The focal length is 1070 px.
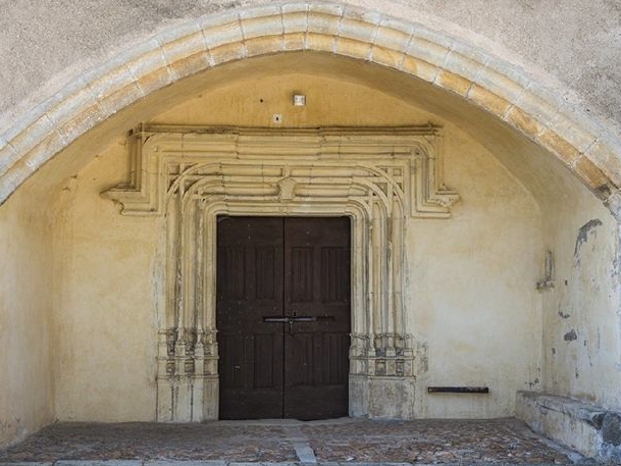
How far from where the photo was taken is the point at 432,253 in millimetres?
8811

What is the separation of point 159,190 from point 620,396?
3.90 meters

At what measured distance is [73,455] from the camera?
279 inches

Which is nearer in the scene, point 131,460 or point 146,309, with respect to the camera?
point 131,460

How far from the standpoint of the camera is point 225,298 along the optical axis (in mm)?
8947

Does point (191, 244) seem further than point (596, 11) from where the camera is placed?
Yes

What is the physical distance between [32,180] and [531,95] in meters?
3.41

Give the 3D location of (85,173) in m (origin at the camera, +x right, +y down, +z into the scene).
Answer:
(-1.83, -0.48, 8.63)

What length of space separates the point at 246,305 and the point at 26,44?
3139mm

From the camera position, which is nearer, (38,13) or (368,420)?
(38,13)

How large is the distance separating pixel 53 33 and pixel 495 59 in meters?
2.80

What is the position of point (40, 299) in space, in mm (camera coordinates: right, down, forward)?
(-2059, 505, 8117)

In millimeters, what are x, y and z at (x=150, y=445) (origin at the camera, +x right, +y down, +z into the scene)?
(-1112, 1473, 7429)

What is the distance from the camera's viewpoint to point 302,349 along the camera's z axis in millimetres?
8975

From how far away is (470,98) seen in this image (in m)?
6.93

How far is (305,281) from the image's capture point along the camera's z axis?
9015mm

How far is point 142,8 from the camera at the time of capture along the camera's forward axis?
22.1ft

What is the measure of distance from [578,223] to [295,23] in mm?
2621

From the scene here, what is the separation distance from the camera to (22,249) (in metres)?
7.61

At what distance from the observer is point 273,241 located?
355 inches

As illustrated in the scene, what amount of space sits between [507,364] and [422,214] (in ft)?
4.58
